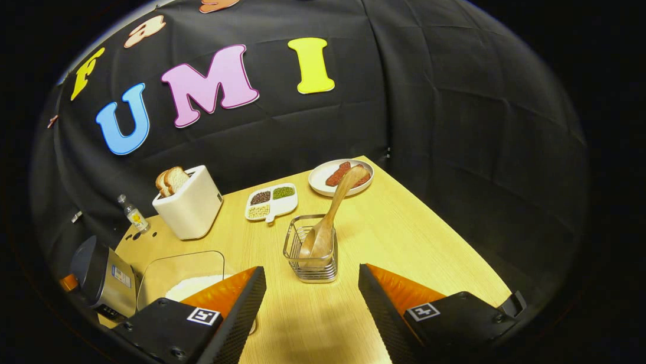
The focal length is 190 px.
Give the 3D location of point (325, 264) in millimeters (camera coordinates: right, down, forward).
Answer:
(5, 141, 259)

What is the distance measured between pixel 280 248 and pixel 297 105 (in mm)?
602

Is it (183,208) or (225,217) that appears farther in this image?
(225,217)

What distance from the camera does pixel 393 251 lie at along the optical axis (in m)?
0.321

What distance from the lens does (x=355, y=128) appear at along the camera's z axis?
84.5 centimetres

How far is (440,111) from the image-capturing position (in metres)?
0.639

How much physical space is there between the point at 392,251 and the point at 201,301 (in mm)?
331

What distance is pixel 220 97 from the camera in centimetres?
55.6

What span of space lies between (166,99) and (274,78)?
17.47 inches

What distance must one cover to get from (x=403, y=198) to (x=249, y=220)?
423 millimetres

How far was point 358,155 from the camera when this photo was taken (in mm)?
914

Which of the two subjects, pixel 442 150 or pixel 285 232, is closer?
pixel 285 232

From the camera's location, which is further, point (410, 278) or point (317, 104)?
point (317, 104)

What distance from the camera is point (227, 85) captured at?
54.5 centimetres

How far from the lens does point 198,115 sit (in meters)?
0.551

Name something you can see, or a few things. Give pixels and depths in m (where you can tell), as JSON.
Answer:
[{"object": "wire chopstick holder", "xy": [311, 255]}, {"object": "light wooden spoon", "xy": [341, 192], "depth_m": 0.268}]

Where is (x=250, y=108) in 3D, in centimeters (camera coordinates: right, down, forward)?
(-27.0, -31.9, 62.4)

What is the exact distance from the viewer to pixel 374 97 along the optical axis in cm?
81.4
